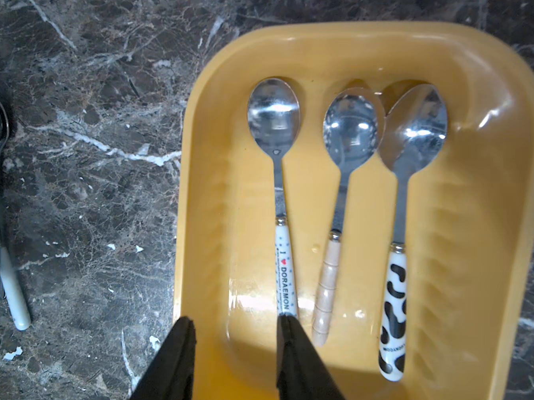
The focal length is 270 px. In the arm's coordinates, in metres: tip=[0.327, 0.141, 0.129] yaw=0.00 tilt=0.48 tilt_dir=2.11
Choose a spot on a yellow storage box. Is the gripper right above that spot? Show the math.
Yellow storage box: at (198, 177)
Going straight down, the gripper lands at: (272, 235)
Gap right in the image ≈ -0.040 m
Gap up in the image ≈ 0.045 m
Image right, in the arm's axes = (cos(yaw), sin(yaw)) = (cos(0.00), sin(0.00)) = (1.000, 0.000)
Image up, in the arm's axes = (-sin(yaw), cos(yaw)) = (0.000, 1.000)
Move = gap right · image right + gap up · image up = -0.040 · (1.000, 0.000) + 0.045 · (0.000, 1.000) = (-0.040, 0.045) m
Target = tip + move = (0.327, 0.141) + (-0.040, 0.045) = (0.287, 0.186) m
Distance to move = √((-0.040)² + 0.045²) = 0.060 m
Lined up (within 0.02 m)? 0.060 ≥ 0.02, so no
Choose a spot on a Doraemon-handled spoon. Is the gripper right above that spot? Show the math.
Doraemon-handled spoon: at (285, 271)
Going straight down, the gripper lands at: (272, 235)
Gap right in the image ≈ 0.011 m
Gap up in the image ≈ -0.021 m
Image right, in the arm's axes = (cos(yaw), sin(yaw)) = (cos(0.00), sin(0.00)) = (1.000, 0.000)
Image up, in the arm's axes = (-sin(yaw), cos(yaw)) = (0.000, 1.000)
Move = gap right · image right + gap up · image up = 0.011 · (1.000, 0.000) + (-0.021) · (0.000, 1.000) = (0.011, -0.021) m
Target = tip + move = (0.327, 0.141) + (0.011, -0.021) = (0.338, 0.120) m
Distance to move = √(0.011² + (-0.021)²) = 0.024 m
Lined up (within 0.02 m)? 0.024 ≥ 0.02, so no
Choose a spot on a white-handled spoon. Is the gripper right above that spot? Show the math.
White-handled spoon: at (15, 300)
Going straight down, the gripper lands at: (272, 235)
Gap right in the image ≈ -0.264 m
Gap up in the image ≈ -0.084 m
Image right, in the arm's axes = (cos(yaw), sin(yaw)) = (cos(0.00), sin(0.00)) = (1.000, 0.000)
Image up, in the arm's axes = (-sin(yaw), cos(yaw)) = (0.000, 1.000)
Move = gap right · image right + gap up · image up = -0.264 · (1.000, 0.000) + (-0.084) · (0.000, 1.000) = (-0.264, -0.084) m
Target = tip + move = (0.327, 0.141) + (-0.264, -0.084) = (0.063, 0.057) m
Distance to move = √((-0.264)² + (-0.084)²) = 0.277 m
Lined up (within 0.02 m)? 0.277 ≥ 0.02, so no
